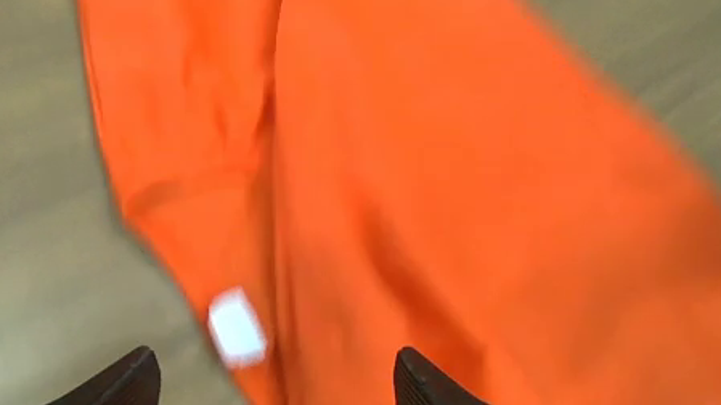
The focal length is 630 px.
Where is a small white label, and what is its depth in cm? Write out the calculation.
Location: (236, 331)
Endpoints: (220, 295), (250, 363)
Apparent size = sqrt((250 - 220)^2 + (363 - 295)^2) = 74 px
Actual size: about 3.0 cm
Depth = focal length * actual size / apparent size = 630 * 3.0 / 74 = 25.5 cm
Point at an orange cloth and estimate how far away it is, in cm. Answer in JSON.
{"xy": [347, 132], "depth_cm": 26.7}
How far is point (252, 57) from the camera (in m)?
0.269
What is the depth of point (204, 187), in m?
0.262
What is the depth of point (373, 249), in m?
0.258
